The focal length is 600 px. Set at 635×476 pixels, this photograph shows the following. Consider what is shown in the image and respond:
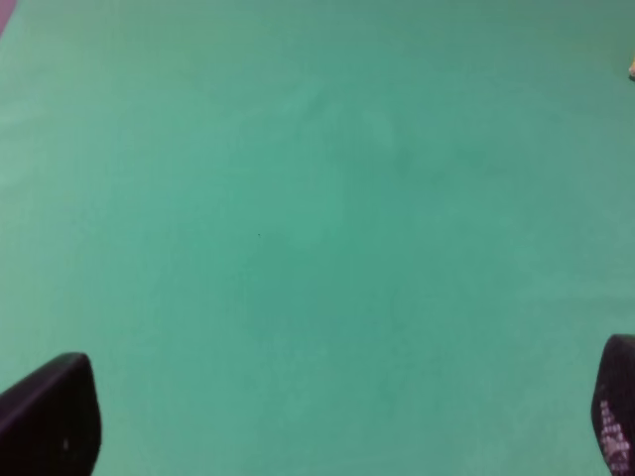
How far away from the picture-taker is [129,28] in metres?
0.503

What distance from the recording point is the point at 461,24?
53.9 cm

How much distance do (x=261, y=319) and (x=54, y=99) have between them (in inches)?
9.38

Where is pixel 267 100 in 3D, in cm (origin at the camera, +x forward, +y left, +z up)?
(47.3, 3.8, 10.5)

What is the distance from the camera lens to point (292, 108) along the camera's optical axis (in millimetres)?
471

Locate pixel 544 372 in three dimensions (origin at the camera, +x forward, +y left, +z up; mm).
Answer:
(369, -138, -83)

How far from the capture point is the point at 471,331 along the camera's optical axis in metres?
0.380

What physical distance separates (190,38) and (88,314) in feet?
0.830

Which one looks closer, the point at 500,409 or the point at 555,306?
the point at 500,409

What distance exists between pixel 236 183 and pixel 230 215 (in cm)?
2.7

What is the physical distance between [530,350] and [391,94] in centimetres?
22.7

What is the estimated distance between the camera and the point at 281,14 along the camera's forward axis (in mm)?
528

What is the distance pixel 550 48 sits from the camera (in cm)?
53.1

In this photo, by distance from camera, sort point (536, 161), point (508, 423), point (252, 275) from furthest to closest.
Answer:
point (536, 161) > point (252, 275) > point (508, 423)

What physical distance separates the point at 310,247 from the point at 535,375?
0.161 m

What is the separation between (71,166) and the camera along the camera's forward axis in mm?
425

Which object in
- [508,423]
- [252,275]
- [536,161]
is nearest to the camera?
[508,423]

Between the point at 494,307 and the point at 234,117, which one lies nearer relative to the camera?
the point at 494,307

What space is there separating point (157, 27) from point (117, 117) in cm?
10.3

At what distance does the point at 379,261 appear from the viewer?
40.3 cm

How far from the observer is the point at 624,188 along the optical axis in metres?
0.451

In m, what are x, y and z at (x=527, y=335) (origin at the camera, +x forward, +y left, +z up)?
(0.381, -0.132, -0.063)
